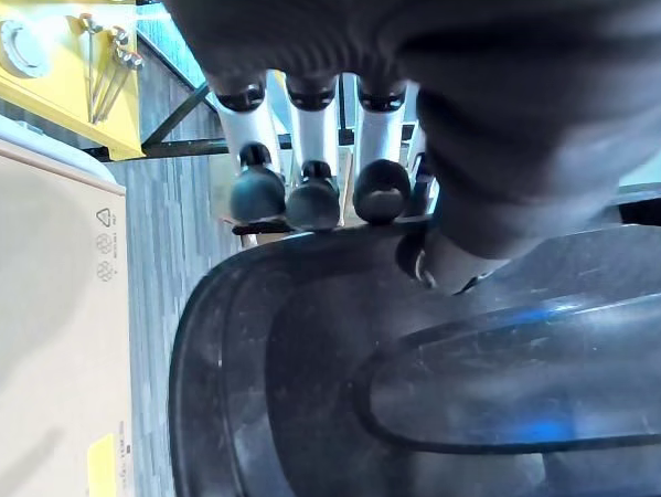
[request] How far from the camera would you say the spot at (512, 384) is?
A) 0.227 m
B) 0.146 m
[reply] B)
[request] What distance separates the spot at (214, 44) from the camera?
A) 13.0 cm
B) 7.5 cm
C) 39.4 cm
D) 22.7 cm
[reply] B)
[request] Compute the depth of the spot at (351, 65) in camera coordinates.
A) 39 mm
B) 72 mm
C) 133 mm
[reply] B)
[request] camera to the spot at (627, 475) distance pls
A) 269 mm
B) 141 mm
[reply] B)
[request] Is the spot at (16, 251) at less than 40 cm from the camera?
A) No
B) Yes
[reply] B)
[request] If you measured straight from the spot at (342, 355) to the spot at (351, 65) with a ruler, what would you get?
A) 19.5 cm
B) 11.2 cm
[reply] B)
